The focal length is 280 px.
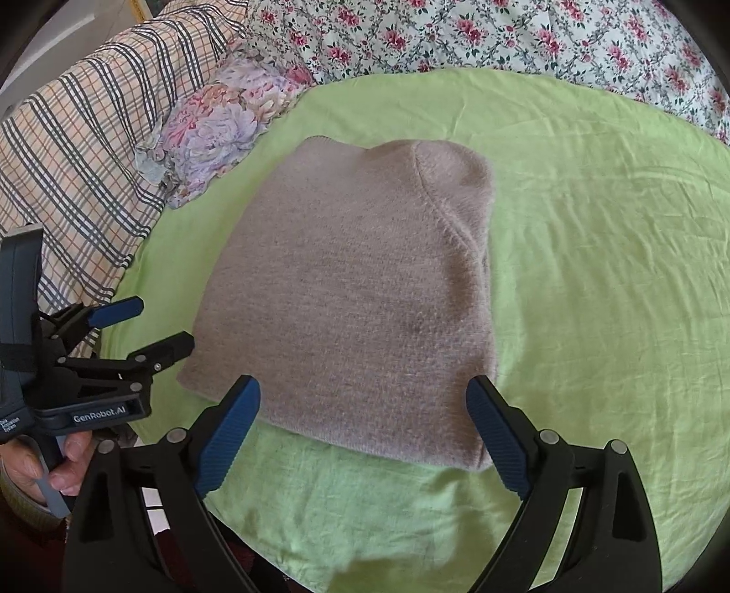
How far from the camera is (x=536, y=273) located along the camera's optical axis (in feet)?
0.629

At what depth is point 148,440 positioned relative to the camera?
0.198 meters

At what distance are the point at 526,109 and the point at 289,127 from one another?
0.437 meters

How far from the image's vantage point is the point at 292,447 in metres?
0.165

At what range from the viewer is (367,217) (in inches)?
7.96

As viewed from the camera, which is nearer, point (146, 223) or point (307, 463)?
point (307, 463)

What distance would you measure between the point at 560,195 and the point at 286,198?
27.6 cm

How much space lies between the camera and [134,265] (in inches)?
14.80

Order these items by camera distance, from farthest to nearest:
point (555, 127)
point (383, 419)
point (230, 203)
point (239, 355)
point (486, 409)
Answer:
point (230, 203), point (555, 127), point (239, 355), point (383, 419), point (486, 409)

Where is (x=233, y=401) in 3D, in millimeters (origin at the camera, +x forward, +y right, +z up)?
(86, -45, -35)

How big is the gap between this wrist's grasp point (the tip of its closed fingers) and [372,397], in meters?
0.022

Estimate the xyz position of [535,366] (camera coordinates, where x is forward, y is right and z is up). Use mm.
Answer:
(155, 112, -43)

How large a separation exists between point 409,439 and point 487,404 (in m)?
0.056

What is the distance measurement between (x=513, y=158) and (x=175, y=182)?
639 mm

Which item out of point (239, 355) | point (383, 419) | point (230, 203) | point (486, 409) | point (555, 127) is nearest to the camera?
point (486, 409)

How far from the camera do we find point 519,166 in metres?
0.263

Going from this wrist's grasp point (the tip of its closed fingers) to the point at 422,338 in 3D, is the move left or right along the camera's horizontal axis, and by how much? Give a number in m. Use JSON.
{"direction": "right", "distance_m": 0.032}

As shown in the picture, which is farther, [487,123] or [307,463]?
[487,123]

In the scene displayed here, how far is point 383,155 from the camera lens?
248 mm

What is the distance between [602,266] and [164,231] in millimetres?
630

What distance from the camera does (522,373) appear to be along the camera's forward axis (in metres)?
0.157

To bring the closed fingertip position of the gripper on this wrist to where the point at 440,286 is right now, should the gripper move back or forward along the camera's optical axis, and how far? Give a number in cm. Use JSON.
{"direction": "forward", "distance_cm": 3.6}

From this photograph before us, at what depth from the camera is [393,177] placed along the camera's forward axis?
0.738ft

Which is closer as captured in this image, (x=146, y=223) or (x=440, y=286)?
(x=440, y=286)

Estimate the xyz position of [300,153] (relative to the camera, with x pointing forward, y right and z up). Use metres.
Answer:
(0.305, -0.076, 0.181)

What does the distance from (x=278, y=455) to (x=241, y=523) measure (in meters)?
0.074

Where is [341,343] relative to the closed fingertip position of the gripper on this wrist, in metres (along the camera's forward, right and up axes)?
(0.032, -0.013, 0.012)
